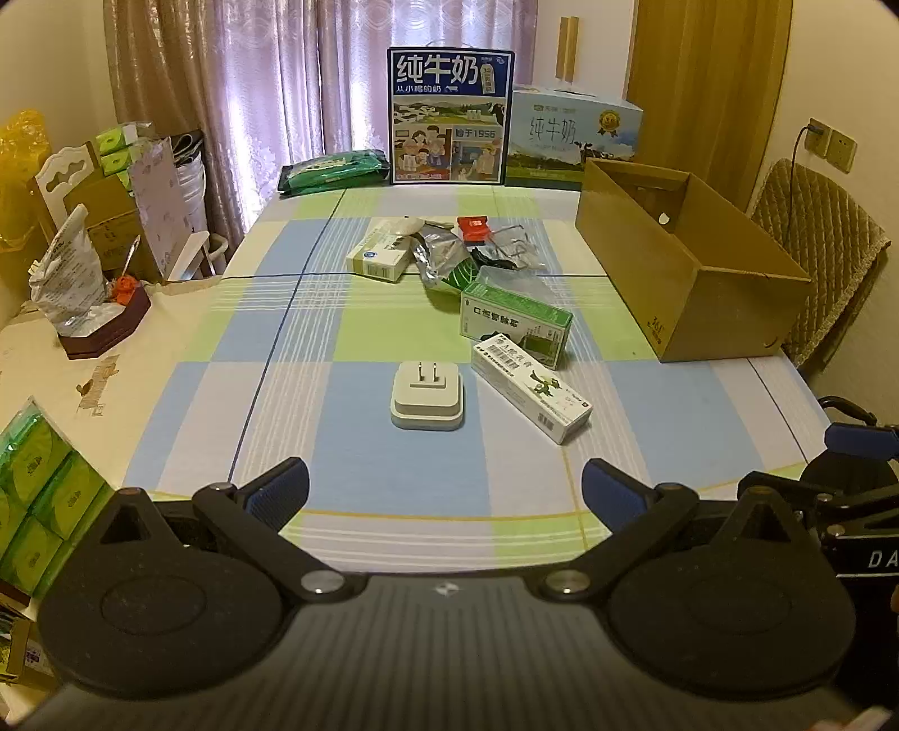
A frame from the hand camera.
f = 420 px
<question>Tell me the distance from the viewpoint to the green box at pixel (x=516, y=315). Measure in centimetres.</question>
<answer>Close to 41.0 centimetres.</answer>
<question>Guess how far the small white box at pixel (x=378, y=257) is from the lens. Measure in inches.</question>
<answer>It's roughly 20.9 inches from the lens.</answer>
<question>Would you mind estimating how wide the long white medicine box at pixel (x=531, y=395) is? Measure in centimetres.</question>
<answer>Best guess: 4.7 centimetres.</answer>
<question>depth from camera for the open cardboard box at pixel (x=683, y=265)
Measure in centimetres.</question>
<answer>Depth: 37.5 centimetres.</answer>
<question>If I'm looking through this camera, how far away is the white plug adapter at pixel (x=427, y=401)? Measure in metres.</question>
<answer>0.356 metres or so.</answer>
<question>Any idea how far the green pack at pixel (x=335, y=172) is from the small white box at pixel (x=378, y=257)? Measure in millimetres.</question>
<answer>Best guess: 326 millimetres.</answer>
